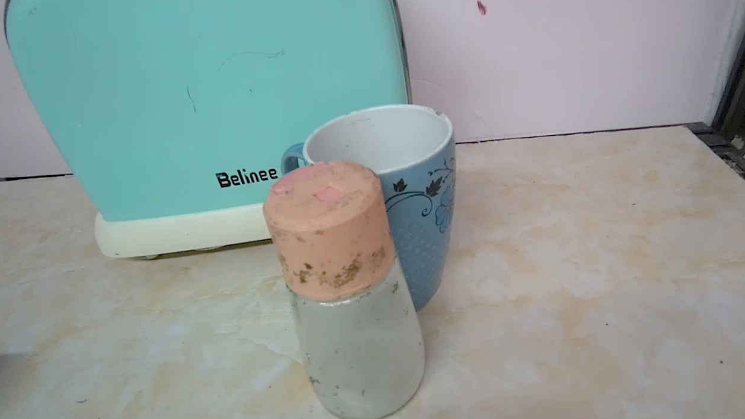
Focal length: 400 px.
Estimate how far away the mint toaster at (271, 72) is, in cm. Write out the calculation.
True size ~ 24.7 cm
Edges: (38, 111), (405, 51)
Apparent size = sqrt((405 - 38)**2 + (111 - 51)**2) = 372 px
Distance = focal length * true size / apparent size = 400 * 24.7 / 372 = 26.6 cm
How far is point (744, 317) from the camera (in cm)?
23.4
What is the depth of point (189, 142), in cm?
28.1
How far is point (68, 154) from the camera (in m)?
0.28
